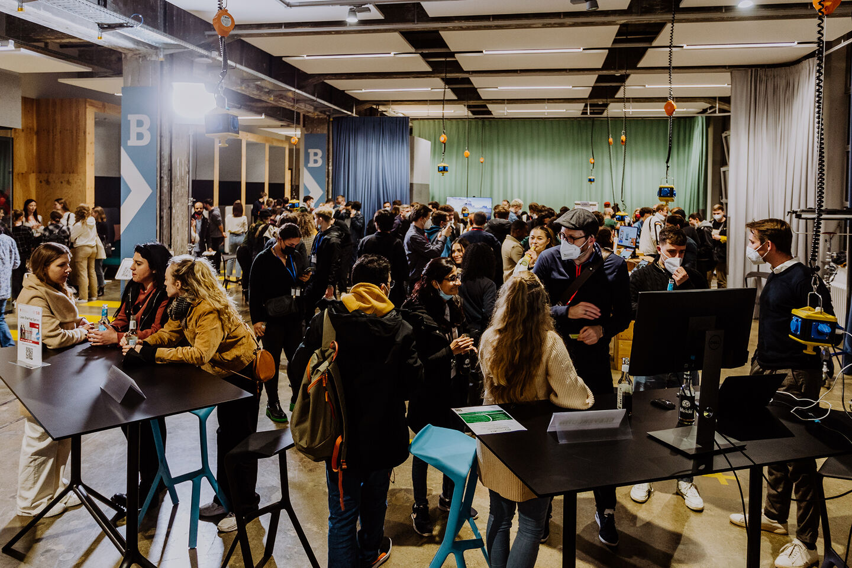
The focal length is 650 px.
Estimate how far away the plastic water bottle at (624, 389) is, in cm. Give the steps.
Opposite edges: (627, 357), (627, 413)
Physical span: about 22.1 cm
Span in pixels = 413 - 357 = 56 px
Depth = focal length * physical span / span in pixels = 650 * 22.1 / 56 = 256.5 cm
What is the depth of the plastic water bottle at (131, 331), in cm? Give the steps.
Opposite edges: (131, 315), (133, 347)
Physical span: about 16.3 cm
Span in pixels = sqrt((133 - 131)^2 + (347 - 315)^2) = 32 px
Depth = focal length * physical span / span in pixels = 650 * 16.3 / 32 = 331.1 cm
